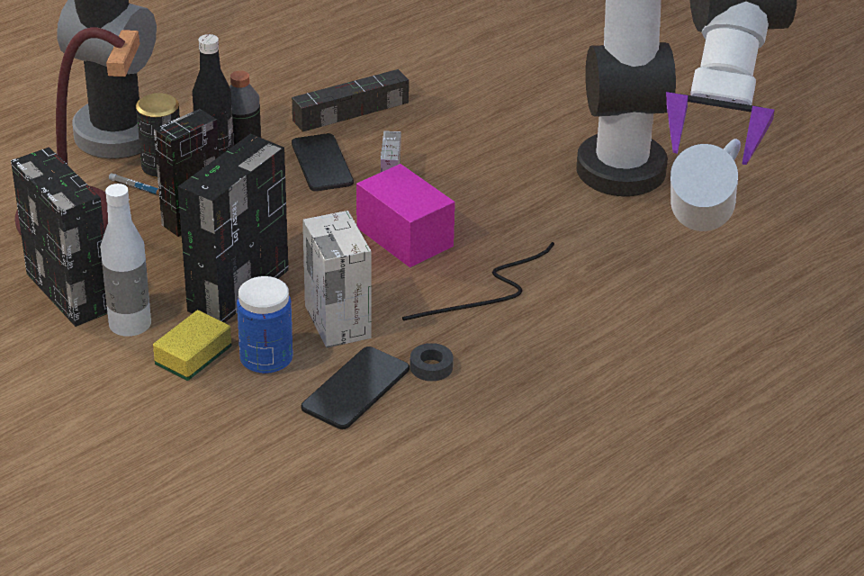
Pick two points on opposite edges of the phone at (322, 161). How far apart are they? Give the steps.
Real size ≈ 7.1 cm
Edges: (302, 170), (341, 154)
Size in pixels = √((341 − 302)² + (170 − 154)²) = 42 px
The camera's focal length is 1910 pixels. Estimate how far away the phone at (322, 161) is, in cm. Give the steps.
Distance = focal length × real size ÷ size in pixels = 1910 × 7.1 ÷ 42 = 322.9 cm
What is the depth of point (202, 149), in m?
2.834
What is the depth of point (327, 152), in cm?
306.1
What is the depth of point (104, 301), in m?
2.721
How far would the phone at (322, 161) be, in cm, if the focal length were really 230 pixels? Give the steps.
Distance = focal length × real size ÷ size in pixels = 230 × 7.1 ÷ 42 = 38.9 cm
